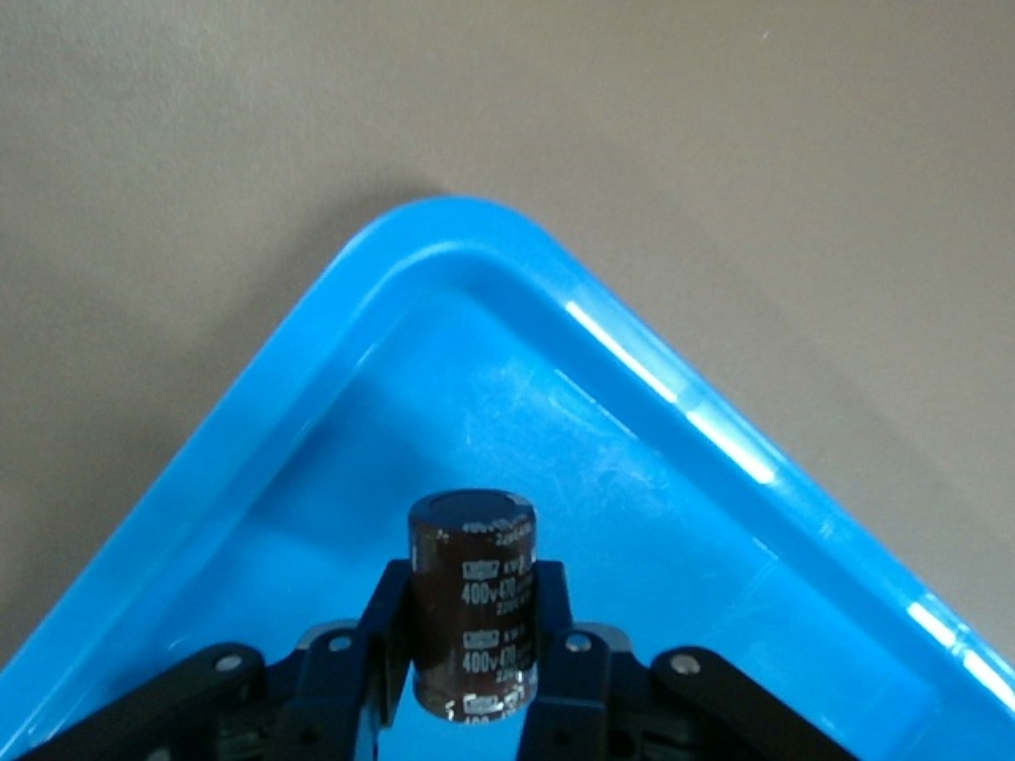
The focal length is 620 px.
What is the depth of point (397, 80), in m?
0.171
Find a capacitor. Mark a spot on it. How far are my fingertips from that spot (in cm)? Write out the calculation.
Where the fingertips would meet: pixel (474, 619), depth: about 16.4 cm
Capacitor: pixel (473, 608), depth: about 12.7 cm
Forward = object depth - fingertip depth = 12.7 - 16.4 = -3.7 cm
Right of the fingertips: about 0.2 cm
Down from the fingertips: about -1.7 cm
Straight-line distance = sqrt(forward^2 + right^2 + down^2) = sqrt((-3.7)^2 + 0.2^2 + (-1.7)^2) = 4.1 cm
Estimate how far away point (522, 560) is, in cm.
13.1
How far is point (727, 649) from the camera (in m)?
0.224
